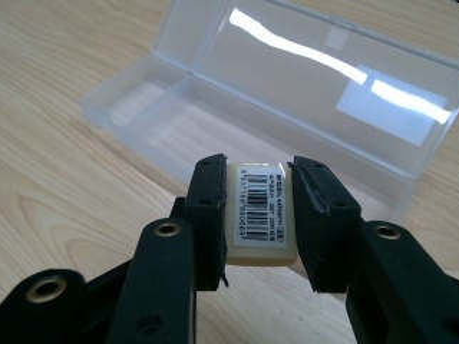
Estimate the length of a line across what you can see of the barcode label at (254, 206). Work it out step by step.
Physical span ≈ 1.5 cm
Edges: (235, 206), (284, 206)
Apparent span = 284 - 235 = 49 px
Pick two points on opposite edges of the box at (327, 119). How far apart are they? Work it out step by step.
Physical span ≈ 22.9 cm
Edges: (138, 61), (433, 152)
Apparent span = sqrt((433 - 138)^2 + (152 - 61)^2) = 309 px
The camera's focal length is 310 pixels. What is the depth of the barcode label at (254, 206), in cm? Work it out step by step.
Depth = focal length * physical span / apparent span = 310 * 1.5 / 49 = 9.5 cm
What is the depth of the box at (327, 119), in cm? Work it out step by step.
Depth = focal length * physical span / apparent span = 310 * 22.9 / 309 = 23.0 cm
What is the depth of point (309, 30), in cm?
20.7
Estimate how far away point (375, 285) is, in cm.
6.3
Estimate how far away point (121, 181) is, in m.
0.196
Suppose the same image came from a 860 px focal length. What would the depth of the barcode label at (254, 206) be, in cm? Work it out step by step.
Depth = focal length * physical span / apparent span = 860 * 1.5 / 49 = 26.3 cm
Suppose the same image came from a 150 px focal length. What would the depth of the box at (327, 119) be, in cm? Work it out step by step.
Depth = focal length * physical span / apparent span = 150 * 22.9 / 309 = 11.1 cm
